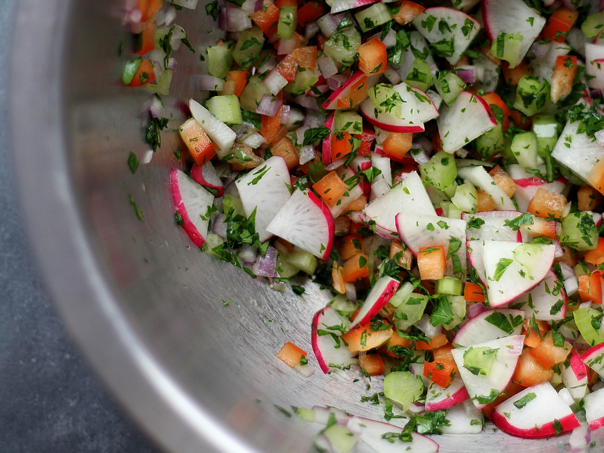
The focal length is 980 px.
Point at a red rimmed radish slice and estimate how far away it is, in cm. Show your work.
Pixel: (535, 413)
Endpoints: (491, 413), (573, 414)
Size in the image = √((573 - 491)² + (414 - 413)²) = 82 px
Actual size ≈ 2.5 cm
Depth = focal length · actual size / size in the image = 980 · 2.5 / 82 = 29.9 cm
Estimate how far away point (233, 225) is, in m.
0.31
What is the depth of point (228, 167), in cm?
31.8
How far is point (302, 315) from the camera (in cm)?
31.8
